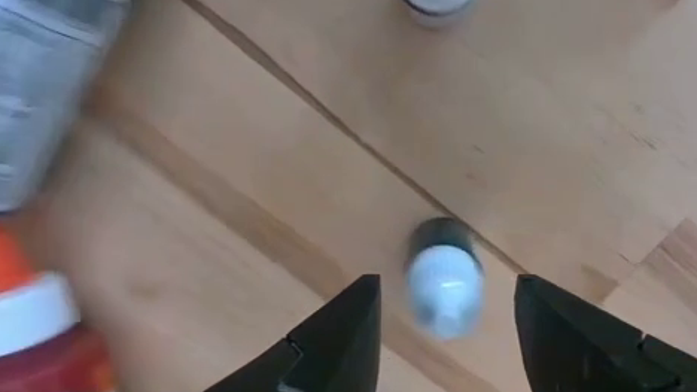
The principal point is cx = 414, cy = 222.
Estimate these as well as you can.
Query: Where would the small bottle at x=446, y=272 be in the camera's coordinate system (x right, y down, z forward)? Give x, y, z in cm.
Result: (0.7, 1.2, 11.4)
